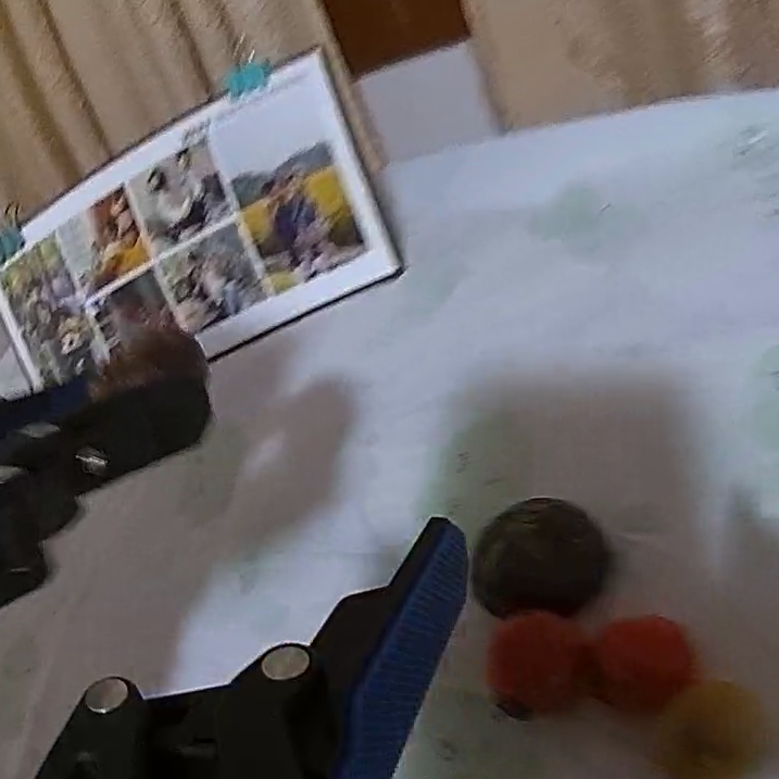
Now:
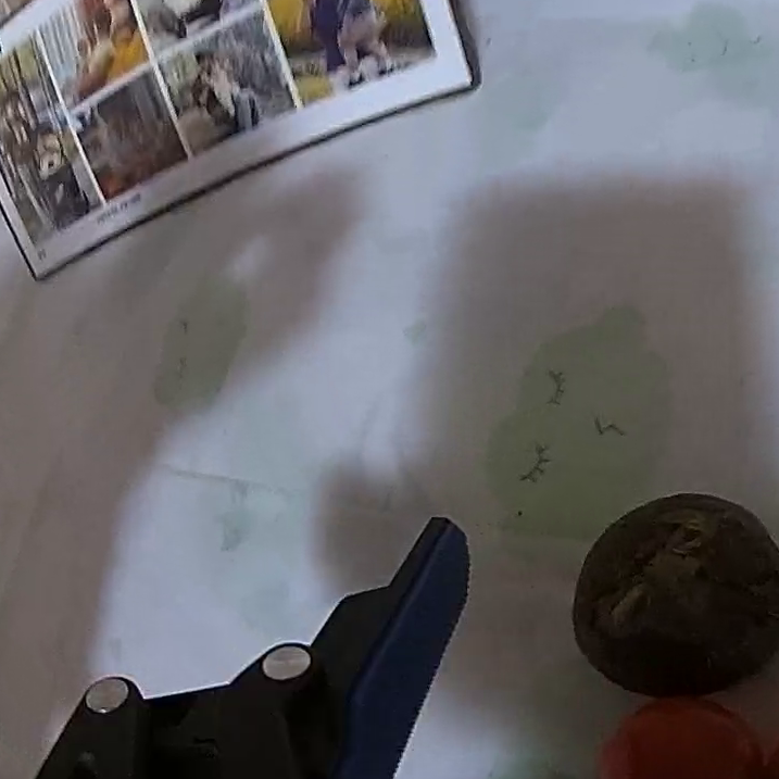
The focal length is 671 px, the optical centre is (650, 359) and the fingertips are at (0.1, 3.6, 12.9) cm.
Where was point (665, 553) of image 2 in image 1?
[514, 522]
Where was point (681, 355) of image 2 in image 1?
[540, 431]
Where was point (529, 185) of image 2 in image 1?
[442, 337]
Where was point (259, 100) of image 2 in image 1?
[240, 291]
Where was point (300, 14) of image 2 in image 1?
[266, 223]
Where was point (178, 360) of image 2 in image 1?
[196, 485]
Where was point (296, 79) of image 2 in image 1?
[267, 274]
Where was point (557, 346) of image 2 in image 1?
[462, 437]
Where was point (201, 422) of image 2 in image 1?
[217, 522]
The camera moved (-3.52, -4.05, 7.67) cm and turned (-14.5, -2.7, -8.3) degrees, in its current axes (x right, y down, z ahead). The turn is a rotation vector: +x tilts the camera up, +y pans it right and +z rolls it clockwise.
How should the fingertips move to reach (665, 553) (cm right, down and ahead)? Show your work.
Match in image 1: (514, 522)
Lens distortion: small
Corrected for the turn = (514, 522) rotated by (14.5, 2.7, 8.3) degrees = (540, 331)
Parallax in y = 331 - 553 = -222 px
Pixels from centre = 331 - 359 = -28 px
Depth = (focal length · move down - pixels from centre · move ahead) / parallax = (671 · (-4.05) - (-28) · 7.67) / (-222) = (-2717.55 - (-214.76)) / (-222) = -2502.79 / (-222) = 11.3 cm
Right of the camera = (x - centre x) · depth / focal length = (665 - 650) · 11.3 / 671 = 0.3 cm
Down from the camera = (y - centre y) · depth / focal length = (553 - 359) · 11.3 / 671 = 3.3 cm
Offset = (right, down, depth) - fingertips = (0.3, 3.3, 11.3) - (0.1, 3.6, 12.9) = (0.2, -0.3, -1.6) cm
Would the fingertips close on that exact spot? yes
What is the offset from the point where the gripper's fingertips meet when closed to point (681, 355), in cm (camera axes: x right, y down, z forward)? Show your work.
Match in image 1: (540, 431)
Lens distortion: small
Corrected for the turn = (540, 431) rotated by (14.5, 2.7, 8.3) degrees = (575, 246)
Parallax in y = 246 - 355 = -109 px
Pixels from centre = 246 - 359 = -113 px
Depth = (focal length · move down - pixels from centre · move ahead) / parallax = (671 · (-4.05) - (-113) · 7.67) / (-109) = (-2717.55 - (-866.71)) / (-109) = -1850.84 / (-109) = 17.0 cm
Right of the camera = (x - centre x) · depth / focal length = (681 - 650) · 17.0 / 671 = 0.8 cm
Down from the camera = (y - centre y) · depth / focal length = (355 - 359) · 17.0 / 671 = -0.1 cm
Offset = (right, down, depth) - fingertips = (0.8, -0.1, 17.0) - (0.1, 3.6, 12.9) = (0.7, -3.7, 4.1) cm
Would the fingertips close on that exact spot? no
